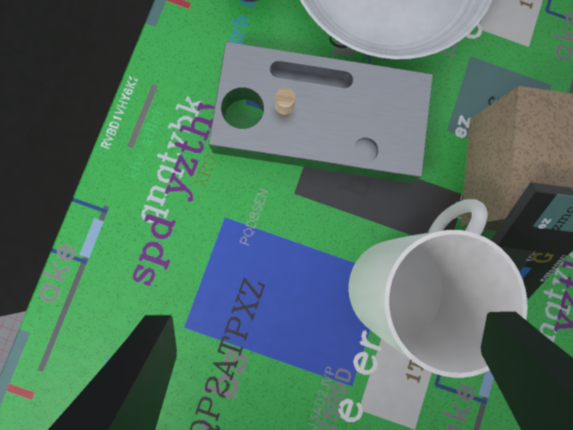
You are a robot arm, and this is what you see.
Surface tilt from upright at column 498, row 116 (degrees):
0 deg
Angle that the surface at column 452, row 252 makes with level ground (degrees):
90 deg
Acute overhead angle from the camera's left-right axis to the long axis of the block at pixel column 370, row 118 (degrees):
8 deg
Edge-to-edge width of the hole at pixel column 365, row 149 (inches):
0.9 in
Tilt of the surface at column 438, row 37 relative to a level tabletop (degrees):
36 deg
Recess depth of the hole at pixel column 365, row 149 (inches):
0.3 in
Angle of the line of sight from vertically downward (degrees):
6 deg
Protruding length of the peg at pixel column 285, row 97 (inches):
0.7 in
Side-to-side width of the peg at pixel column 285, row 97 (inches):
0.7 in
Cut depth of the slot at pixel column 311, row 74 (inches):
0.6 in
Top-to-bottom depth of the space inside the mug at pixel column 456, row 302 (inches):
4.8 in
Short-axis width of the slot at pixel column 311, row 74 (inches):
0.6 in
